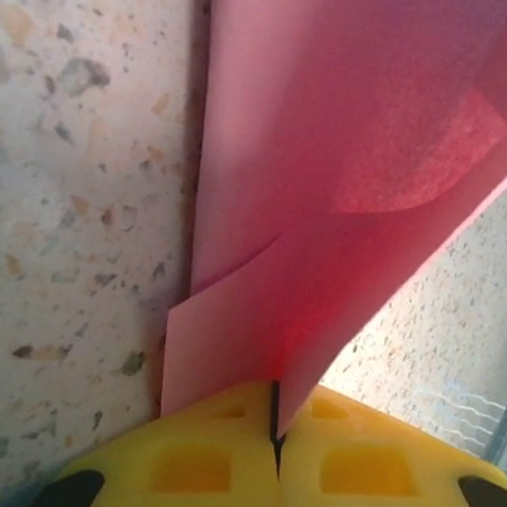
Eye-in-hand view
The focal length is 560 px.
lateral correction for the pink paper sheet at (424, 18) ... right
